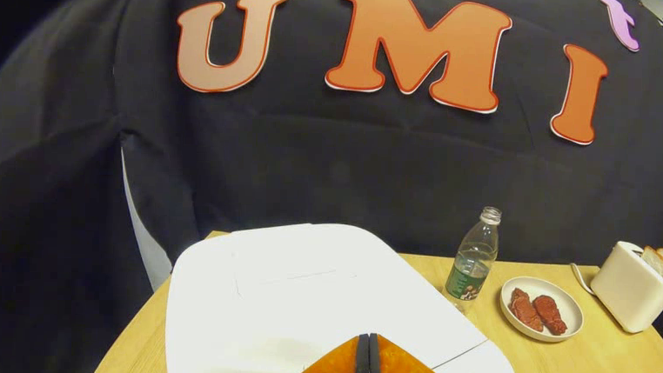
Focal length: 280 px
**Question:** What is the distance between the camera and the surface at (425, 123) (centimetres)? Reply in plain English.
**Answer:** Maybe 53.6 cm.

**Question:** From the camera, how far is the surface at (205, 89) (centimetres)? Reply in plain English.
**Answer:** I'd estimate 59.8 cm.

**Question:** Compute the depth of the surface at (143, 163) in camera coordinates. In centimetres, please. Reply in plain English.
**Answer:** It's 72.4 cm away.

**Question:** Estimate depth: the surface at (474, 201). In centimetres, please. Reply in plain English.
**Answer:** Close to 57.7 cm.

